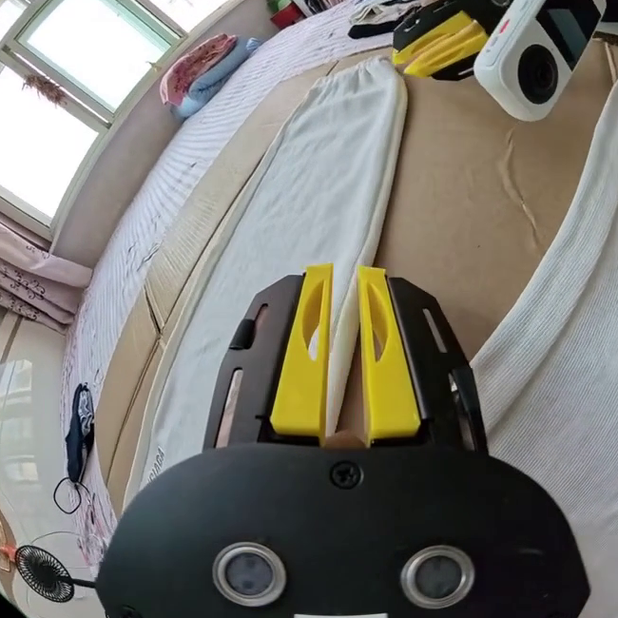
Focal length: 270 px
Which one is more distant from the lens: the spot at (468, 139) or the spot at (140, 240)?
=> the spot at (140, 240)
Which one is more distant from the lens: the spot at (271, 30) or the spot at (146, 397)?
=> the spot at (271, 30)
Which one is more distant from the lens: the spot at (122, 390) or the spot at (515, 264)?
=> the spot at (122, 390)
Need depth of the spot at (126, 363) from the camera. [m]
=> 0.664 meters
In three-dimensional space, how far apart are the spot at (140, 240) and the spot at (122, 390) in m?
=> 0.797 meters
Find the distance between the spot at (126, 363) and the spot at (515, 264). [m]
=> 0.864 meters
